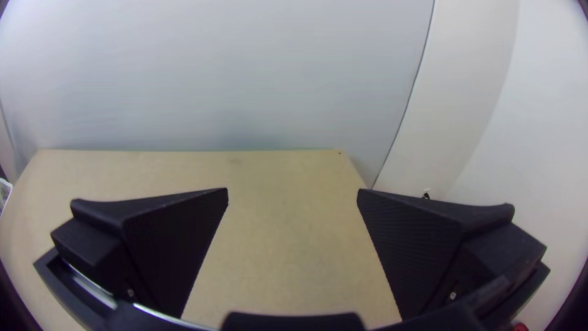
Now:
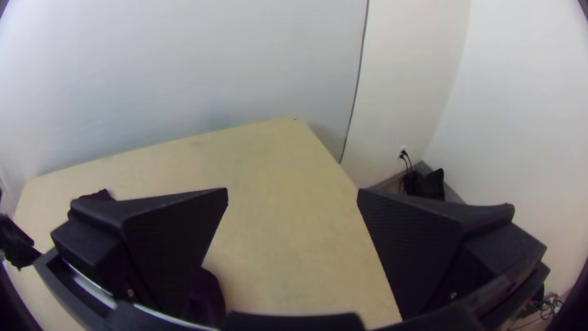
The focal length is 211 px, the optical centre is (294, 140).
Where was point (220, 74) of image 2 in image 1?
[271, 93]
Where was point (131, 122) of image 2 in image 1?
[165, 124]
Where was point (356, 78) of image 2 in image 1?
[401, 117]
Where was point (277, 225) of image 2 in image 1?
[317, 266]
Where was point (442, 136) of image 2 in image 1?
[465, 181]
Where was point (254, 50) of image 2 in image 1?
[310, 75]
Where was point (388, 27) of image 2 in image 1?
[437, 69]
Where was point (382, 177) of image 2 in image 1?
hidden
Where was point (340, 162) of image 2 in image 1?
hidden
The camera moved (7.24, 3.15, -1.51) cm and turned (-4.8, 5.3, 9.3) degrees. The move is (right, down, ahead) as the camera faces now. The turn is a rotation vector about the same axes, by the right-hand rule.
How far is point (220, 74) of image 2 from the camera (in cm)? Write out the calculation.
Match in image 1: (271, 93)
Lens distortion: too large to triangulate
Depth ≈ 53.8 cm
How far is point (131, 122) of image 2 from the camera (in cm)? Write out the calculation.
Match in image 1: (165, 124)
Lens distortion: too large to triangulate
Depth ≈ 47.9 cm
